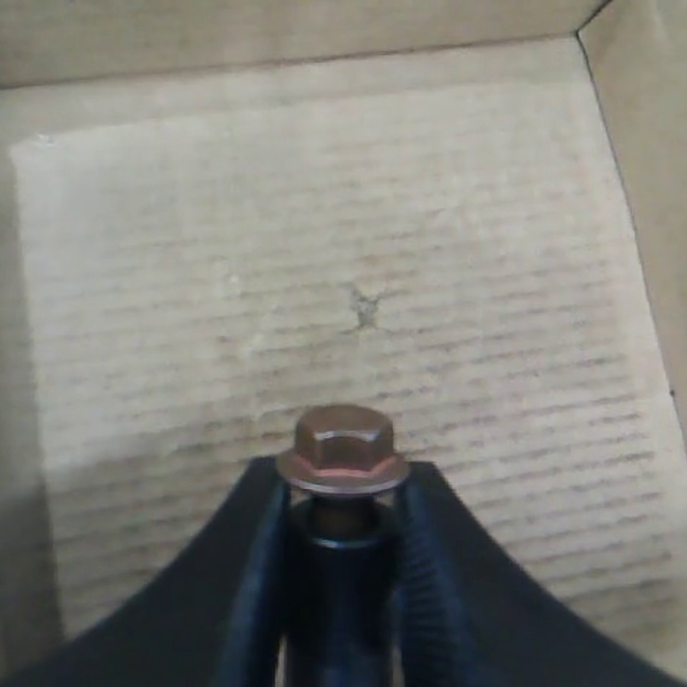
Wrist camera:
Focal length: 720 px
In this picture, how far from the camera is the rusty hex-head bolt at (342, 454)?
(a) 19.4cm
(b) 10.3cm
(c) 69.7cm
(d) 36.8cm

b

Find the depth of the box at (168, 226).
(a) 14.9cm
(b) 7.6cm

a

How broad is the rusty hex-head bolt at (342, 454)?

1.7cm

